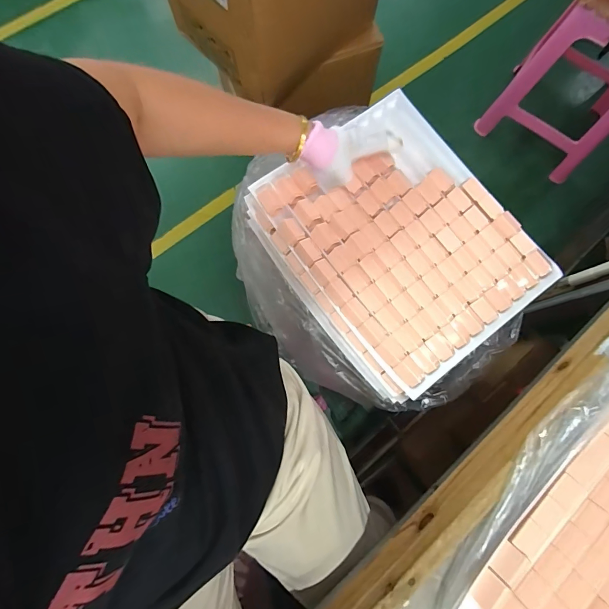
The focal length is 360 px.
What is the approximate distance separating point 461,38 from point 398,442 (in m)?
1.470

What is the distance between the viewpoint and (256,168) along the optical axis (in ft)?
2.219

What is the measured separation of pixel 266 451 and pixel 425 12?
1761 millimetres

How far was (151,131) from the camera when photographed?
1.165ft

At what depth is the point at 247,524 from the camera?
0.397 metres

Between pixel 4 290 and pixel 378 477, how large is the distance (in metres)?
0.958

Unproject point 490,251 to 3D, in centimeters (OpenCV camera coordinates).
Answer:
(28.0, -8.0, 52.4)

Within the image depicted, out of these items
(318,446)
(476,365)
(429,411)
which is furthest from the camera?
(429,411)

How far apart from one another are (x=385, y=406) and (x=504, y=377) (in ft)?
1.113

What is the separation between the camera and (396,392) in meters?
0.518

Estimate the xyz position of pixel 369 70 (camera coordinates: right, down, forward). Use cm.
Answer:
(18.7, -66.0, 99.2)

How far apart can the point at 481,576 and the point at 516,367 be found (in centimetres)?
54.6

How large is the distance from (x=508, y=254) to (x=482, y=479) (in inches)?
12.54

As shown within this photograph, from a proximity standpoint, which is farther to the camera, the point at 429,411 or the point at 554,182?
the point at 554,182

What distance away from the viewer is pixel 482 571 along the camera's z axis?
348mm

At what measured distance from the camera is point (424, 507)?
0.431 m

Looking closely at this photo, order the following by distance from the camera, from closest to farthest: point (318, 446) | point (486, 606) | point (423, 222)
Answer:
point (486, 606), point (318, 446), point (423, 222)

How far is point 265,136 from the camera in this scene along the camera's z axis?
41.2 centimetres

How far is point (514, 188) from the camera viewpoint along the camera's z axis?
1238 millimetres

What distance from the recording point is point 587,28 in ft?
2.698

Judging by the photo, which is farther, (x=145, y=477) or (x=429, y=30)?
(x=429, y=30)

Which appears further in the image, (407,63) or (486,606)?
(407,63)

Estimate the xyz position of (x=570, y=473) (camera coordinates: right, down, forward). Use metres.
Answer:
(0.277, 0.175, 0.363)
